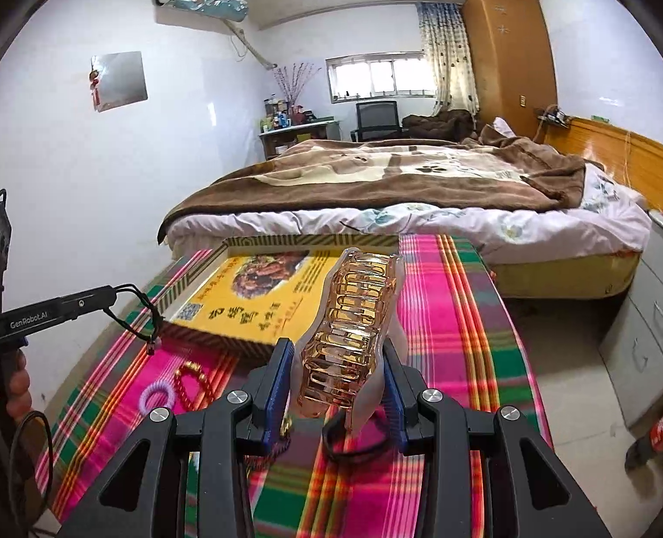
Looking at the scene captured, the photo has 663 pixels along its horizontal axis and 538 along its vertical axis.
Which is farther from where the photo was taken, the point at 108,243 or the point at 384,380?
the point at 108,243

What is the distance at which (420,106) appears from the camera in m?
2.265

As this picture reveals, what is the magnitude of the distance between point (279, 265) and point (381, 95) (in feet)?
8.991

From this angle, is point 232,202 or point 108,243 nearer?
point 232,202

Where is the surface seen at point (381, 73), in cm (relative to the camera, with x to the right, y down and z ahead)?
(53.3, -210.9, 226.8)

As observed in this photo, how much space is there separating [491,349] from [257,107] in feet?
9.541

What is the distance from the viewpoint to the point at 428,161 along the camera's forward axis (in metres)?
1.203

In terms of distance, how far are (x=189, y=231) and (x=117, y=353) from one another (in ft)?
2.018

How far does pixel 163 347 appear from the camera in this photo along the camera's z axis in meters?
0.302

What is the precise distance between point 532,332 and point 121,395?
115.6cm

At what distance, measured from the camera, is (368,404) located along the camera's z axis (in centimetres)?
9.3

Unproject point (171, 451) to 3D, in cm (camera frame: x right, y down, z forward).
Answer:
(-4.3, 4.8, 4.9)

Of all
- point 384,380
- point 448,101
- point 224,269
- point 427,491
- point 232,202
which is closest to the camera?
point 427,491

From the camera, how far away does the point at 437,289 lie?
32.9cm

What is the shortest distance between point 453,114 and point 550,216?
2031 mm

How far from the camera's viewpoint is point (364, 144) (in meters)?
1.828

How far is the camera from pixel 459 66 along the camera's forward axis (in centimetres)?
182.4

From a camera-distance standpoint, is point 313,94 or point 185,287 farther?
point 313,94

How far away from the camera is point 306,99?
8.215 feet

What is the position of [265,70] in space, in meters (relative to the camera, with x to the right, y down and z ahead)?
(-0.748, -2.275, 2.356)

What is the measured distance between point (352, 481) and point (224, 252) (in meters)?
0.439

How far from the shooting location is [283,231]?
753 mm

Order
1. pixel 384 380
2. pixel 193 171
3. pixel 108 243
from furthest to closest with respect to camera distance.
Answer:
pixel 193 171, pixel 108 243, pixel 384 380
